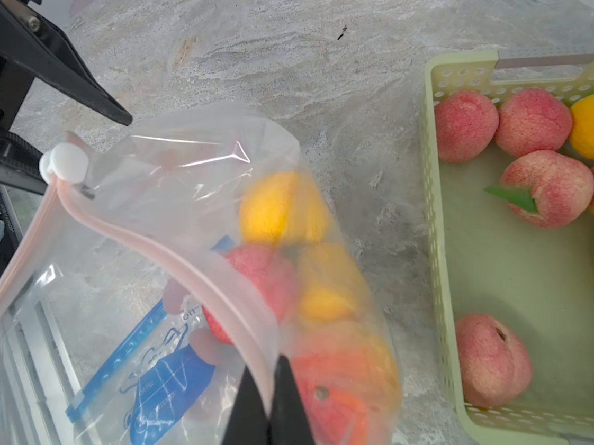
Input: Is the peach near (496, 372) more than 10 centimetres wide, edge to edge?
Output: No.
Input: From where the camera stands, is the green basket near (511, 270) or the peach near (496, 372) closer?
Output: The peach.
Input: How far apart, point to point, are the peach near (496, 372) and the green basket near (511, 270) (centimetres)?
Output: 10.8 centimetres.
